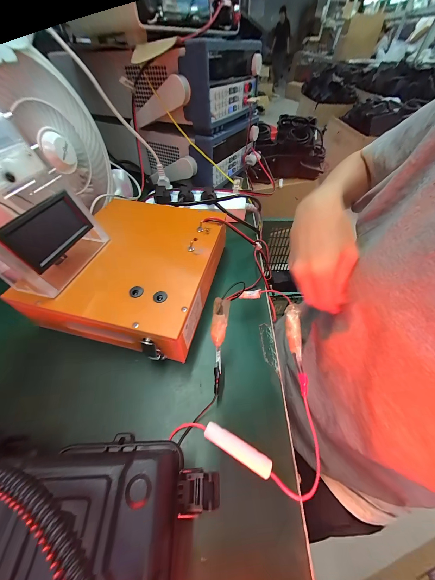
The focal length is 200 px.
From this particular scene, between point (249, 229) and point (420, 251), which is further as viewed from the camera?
point (249, 229)

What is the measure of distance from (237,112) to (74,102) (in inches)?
11.66

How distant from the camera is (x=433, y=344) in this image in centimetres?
14.9

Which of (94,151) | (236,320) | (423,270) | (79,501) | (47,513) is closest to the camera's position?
(47,513)

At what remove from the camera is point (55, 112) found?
0.241 m

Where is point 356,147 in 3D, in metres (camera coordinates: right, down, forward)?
(1.397, -1.432, 2.028)

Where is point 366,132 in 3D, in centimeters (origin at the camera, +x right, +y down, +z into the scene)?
(123.9, -131.2, 168.4)

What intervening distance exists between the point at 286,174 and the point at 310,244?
96.8 centimetres

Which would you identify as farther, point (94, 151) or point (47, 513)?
point (94, 151)

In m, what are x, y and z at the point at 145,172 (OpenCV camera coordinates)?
(-0.172, -0.281, 0.482)

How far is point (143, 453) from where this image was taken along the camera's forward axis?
159 millimetres

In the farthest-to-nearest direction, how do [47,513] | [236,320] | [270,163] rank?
[270,163] > [236,320] > [47,513]

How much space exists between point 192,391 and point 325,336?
0.179 metres

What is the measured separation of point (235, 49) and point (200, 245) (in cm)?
36.7

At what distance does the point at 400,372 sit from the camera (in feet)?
0.570

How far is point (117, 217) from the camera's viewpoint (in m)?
0.289

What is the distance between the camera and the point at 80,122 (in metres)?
0.275

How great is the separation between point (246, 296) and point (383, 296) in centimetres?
12.5

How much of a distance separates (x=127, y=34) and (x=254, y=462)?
1.941 ft

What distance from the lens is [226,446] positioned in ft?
0.525

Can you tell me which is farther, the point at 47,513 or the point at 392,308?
the point at 392,308

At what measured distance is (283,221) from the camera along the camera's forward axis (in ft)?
3.167

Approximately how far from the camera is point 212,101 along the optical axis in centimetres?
34.0
